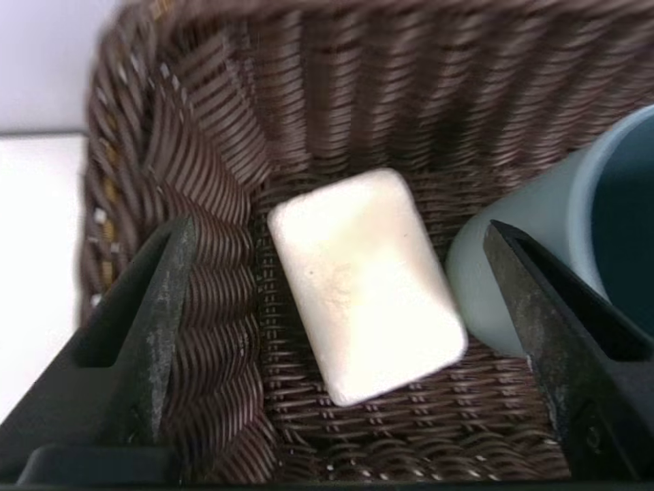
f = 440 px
The breadth of the white soap bar is about 6.1 cm.
Measured end to end, the white soap bar is approximately 8.6 cm.
In camera coordinates, the brown basket has a depth of 17.2 cm.
